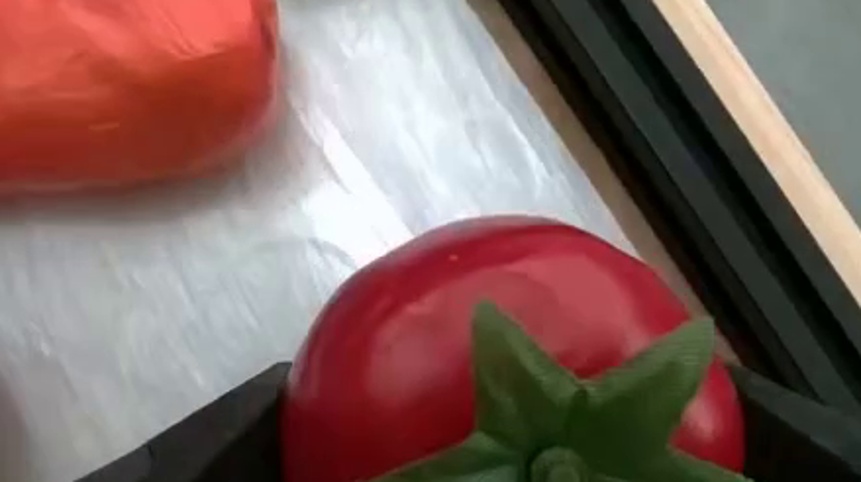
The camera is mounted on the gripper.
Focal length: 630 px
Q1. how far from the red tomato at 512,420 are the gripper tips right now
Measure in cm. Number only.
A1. 3.9

